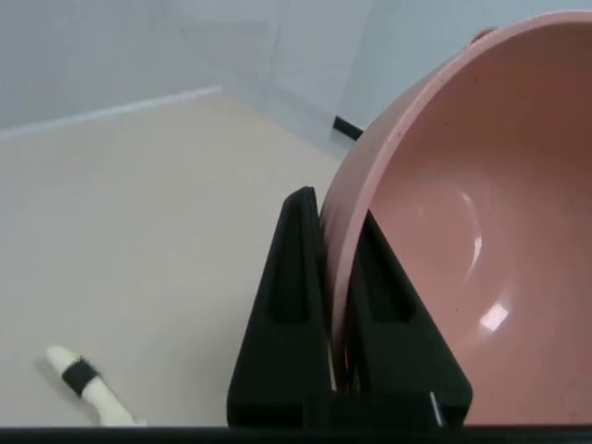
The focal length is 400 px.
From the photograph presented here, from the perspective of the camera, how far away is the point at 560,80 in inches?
5.05

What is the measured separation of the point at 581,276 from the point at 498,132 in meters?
0.07

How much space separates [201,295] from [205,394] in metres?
0.13

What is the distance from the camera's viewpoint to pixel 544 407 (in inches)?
5.99

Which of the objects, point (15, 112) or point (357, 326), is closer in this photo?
point (357, 326)

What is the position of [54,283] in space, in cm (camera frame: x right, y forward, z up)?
(-27.5, 45.9, -6.9)

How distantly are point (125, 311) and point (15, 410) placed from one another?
13.1 centimetres

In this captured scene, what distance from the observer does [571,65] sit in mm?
123

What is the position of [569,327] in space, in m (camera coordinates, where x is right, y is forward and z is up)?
(0.108, 0.159, -0.042)

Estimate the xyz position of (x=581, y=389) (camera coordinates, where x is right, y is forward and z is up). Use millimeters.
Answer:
(107, 151, -63)

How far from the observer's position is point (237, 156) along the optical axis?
778 mm

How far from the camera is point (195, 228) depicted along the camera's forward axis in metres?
0.58

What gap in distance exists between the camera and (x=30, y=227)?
51.9cm

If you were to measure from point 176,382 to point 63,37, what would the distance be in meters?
0.54

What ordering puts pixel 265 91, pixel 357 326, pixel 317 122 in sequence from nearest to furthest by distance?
pixel 357 326, pixel 265 91, pixel 317 122

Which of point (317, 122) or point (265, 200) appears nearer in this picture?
point (265, 200)

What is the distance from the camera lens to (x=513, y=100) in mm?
137

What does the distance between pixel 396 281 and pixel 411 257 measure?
3.08 inches

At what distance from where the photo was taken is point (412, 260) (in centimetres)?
16.0

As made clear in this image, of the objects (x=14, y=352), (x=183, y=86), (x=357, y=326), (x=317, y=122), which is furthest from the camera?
(x=317, y=122)

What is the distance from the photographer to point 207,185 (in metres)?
0.68

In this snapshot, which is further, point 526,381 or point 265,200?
point 265,200

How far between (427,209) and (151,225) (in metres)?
0.49
